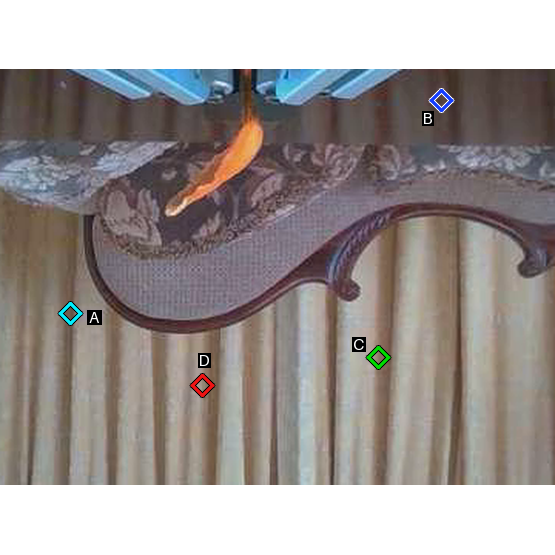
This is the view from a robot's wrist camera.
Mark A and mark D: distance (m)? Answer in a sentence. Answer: The direct distance between mark A and mark D works out to 0.61 m.
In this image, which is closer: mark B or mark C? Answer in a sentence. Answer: Of mark B and mark C, the shallower in depth is mark B.
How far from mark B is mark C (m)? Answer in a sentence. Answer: As the crow flies, mark C to mark B is 1.93 m.
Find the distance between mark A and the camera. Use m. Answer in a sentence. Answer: The photo places mark A at a depth of 2.43 m.
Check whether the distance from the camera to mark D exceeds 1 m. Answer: yep
